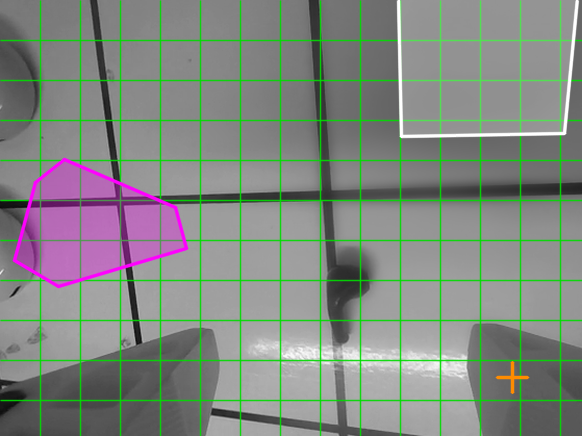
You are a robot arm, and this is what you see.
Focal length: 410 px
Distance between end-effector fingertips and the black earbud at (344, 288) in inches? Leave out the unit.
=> 2.5
